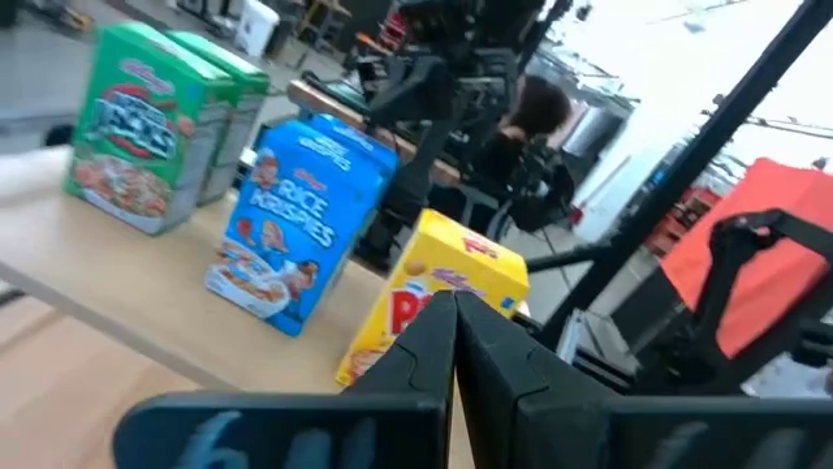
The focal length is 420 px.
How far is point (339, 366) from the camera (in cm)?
28.9
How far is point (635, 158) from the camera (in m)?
4.859
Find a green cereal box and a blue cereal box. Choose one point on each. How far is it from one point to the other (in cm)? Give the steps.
Green cereal box: at (154, 112), depth ≈ 27.0 cm
Blue cereal box: at (314, 186), depth ≈ 24.9 cm
Gap across the image ≈ 12.0 cm
Depth gap = 27.0 − 24.9 = 2.1 cm
Straight-line distance = √(gap across the image² + depth gap²) = √(12.0² + 2.1²) = 12.2 cm
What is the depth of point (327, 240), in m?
0.261
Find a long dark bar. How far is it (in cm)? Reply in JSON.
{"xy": [808, 21], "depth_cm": 54.5}
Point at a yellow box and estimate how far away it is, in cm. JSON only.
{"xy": [452, 259], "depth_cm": 23.8}
